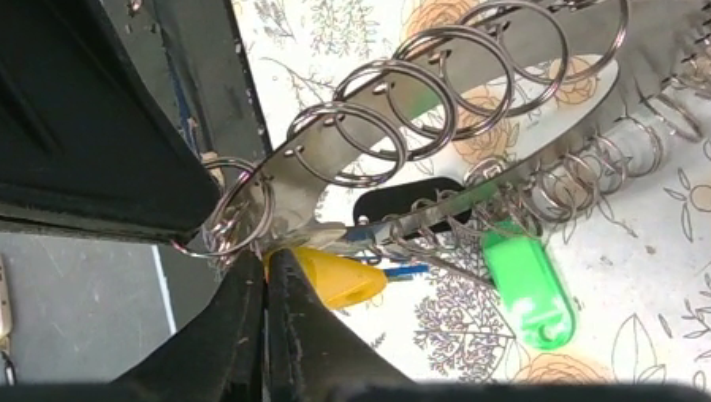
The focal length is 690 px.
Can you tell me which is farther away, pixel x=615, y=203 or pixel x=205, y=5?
pixel x=205, y=5
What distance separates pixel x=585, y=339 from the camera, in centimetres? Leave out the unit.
25.0
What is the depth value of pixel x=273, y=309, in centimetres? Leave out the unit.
10.7
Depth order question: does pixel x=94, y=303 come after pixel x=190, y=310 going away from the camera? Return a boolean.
true
